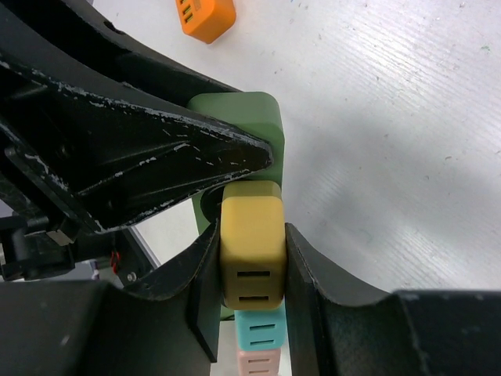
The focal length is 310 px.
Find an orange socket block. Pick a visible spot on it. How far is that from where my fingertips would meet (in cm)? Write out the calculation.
Where the fingertips would meet: pixel (253, 230), depth ≈ 14.9 cm
Orange socket block: pixel (206, 19), depth ≈ 29.4 cm
Ahead = object depth − fingertip depth = 29.4 − 14.9 = 14.5 cm
Right of the fingertips ≈ -4.7 cm
Down from the fingertips ≈ -18.5 cm
Straight-line distance = √(ahead² + right² + down²) = √(14.5² + (-4.7)² + (-18.5)²) = 24.0 cm
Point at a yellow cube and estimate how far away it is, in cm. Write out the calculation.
Position in the image: (253, 221)
Edges: (253, 181), (253, 309)
Size in the image = 309 − 181 = 128 px
Actual size ≈ 5.5 cm
Depth = focal length × actual size / size in the image = 310 × 5.5 / 128 = 13.3 cm
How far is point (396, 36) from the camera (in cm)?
22.1
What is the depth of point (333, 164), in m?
0.258
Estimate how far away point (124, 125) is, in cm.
11.0
